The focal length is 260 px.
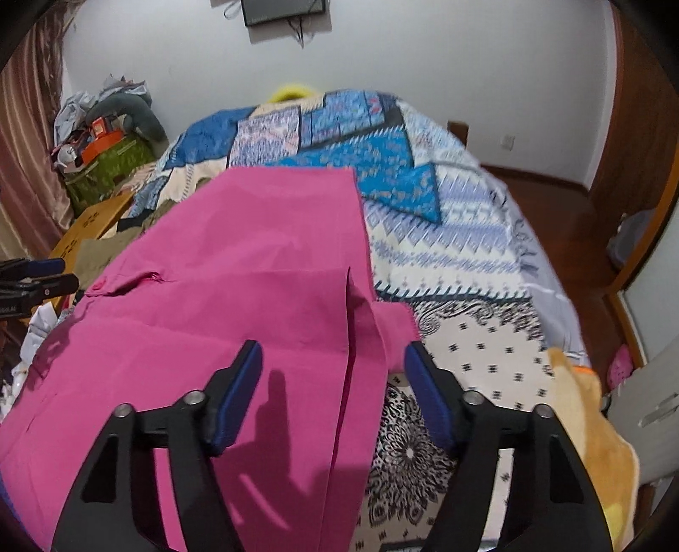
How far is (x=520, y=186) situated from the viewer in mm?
1319

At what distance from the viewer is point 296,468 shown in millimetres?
104

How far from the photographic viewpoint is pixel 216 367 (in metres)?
0.13

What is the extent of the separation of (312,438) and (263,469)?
0.03m

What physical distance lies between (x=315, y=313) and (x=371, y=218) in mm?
166

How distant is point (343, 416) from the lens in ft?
0.41

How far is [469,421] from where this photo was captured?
0.205 feet

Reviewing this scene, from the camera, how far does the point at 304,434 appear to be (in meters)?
0.11

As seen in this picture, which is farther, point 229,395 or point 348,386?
point 348,386

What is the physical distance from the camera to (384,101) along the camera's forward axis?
1.513ft

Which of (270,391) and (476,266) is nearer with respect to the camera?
(270,391)

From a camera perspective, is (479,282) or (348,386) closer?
(348,386)

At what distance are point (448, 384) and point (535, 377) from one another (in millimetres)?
133

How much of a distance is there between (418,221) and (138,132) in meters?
1.74

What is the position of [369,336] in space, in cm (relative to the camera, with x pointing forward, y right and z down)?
(13.9, 2.1, 3.0)

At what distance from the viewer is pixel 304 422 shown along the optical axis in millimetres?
118

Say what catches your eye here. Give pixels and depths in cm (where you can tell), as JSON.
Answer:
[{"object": "white appliance", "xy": [654, 408]}, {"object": "pink pants", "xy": [255, 263], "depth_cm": 21.6}]

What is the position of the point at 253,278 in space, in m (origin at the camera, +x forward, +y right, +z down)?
(0.154, -0.048, -0.002)
